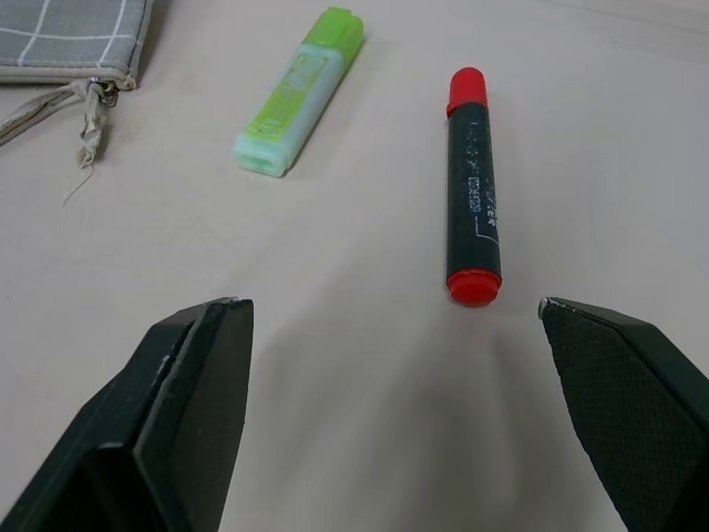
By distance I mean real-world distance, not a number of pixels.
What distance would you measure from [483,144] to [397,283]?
64mm

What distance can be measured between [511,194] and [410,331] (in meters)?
0.07

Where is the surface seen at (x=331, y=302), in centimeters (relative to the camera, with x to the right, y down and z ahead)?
(-0.5, 1.2, 14.5)

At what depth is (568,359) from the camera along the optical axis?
0.296 ft

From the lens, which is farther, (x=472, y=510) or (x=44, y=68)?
(x=44, y=68)

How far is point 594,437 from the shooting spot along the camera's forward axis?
0.08 metres

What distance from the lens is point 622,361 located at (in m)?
0.07

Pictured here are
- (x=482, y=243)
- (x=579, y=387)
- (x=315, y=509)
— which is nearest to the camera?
(x=579, y=387)

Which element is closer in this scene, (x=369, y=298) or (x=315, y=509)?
(x=315, y=509)

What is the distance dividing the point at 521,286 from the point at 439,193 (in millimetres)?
48

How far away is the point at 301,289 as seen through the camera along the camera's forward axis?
0.482 feet

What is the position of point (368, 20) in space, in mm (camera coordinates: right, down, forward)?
(11, -129, 228)

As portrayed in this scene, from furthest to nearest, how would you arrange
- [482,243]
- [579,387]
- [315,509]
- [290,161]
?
[290,161] → [482,243] → [315,509] → [579,387]

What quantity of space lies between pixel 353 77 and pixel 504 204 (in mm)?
93

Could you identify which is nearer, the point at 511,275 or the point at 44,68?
the point at 511,275

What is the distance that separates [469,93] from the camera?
180 mm

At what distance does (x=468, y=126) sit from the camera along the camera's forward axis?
170 mm

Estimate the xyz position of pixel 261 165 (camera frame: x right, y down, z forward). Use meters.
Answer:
(-0.035, -0.040, 0.175)

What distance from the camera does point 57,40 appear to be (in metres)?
0.21

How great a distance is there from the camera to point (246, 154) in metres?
0.17

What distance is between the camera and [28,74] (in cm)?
20.2

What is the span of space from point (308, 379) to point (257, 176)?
86 millimetres

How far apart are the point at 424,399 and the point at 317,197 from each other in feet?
0.28
